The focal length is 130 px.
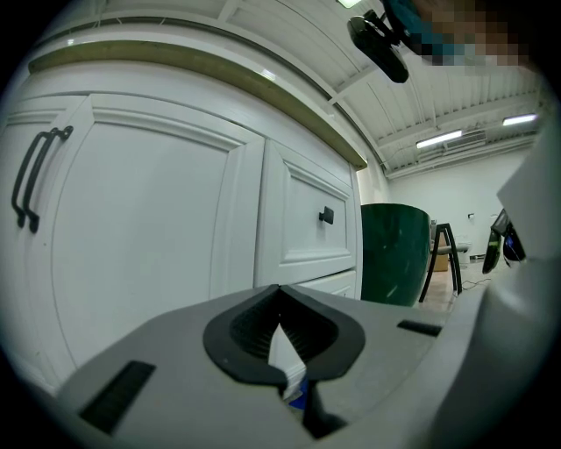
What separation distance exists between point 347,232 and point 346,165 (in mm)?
214

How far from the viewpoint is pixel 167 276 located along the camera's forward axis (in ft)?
0.34

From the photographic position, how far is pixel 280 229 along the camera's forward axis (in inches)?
7.43

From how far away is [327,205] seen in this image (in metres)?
0.28

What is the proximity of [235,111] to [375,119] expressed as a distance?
339.1 cm

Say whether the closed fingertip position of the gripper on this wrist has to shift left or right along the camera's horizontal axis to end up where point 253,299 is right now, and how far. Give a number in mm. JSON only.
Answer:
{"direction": "left", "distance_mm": 26}

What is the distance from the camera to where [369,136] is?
2.28 metres

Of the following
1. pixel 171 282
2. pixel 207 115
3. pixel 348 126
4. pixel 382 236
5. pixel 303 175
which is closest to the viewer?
pixel 171 282

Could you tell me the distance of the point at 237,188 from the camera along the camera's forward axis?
0.516ft

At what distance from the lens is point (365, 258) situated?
1.967ft

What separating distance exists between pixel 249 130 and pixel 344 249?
0.32 m

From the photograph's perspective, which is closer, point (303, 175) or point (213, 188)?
point (213, 188)

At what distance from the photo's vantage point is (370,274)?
0.57 metres

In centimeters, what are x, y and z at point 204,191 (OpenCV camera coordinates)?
(-8.5, -3.6, 13.7)

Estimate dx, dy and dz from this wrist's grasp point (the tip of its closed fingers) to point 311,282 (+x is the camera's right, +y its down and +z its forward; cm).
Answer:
(4.7, 5.0, 10.6)

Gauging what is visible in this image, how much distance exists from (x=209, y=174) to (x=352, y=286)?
1.309 ft

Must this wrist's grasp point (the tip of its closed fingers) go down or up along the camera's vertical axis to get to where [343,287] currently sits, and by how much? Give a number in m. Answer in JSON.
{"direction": "down", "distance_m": 0.098}

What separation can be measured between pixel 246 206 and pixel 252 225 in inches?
0.99

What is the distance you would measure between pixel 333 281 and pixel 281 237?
16.7 cm

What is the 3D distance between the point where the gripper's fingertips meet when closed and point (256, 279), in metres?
0.06

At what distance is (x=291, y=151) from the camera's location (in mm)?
219

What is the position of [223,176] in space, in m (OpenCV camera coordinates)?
(-0.068, -0.057, 0.150)

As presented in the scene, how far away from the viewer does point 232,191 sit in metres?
0.15

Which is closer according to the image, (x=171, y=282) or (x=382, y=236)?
(x=171, y=282)

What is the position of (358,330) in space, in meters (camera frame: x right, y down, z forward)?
(0.037, 0.050, 0.047)

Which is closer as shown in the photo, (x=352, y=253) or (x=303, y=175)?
(x=303, y=175)

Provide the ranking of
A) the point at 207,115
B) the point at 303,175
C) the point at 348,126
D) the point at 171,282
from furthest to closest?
1. the point at 348,126
2. the point at 303,175
3. the point at 207,115
4. the point at 171,282
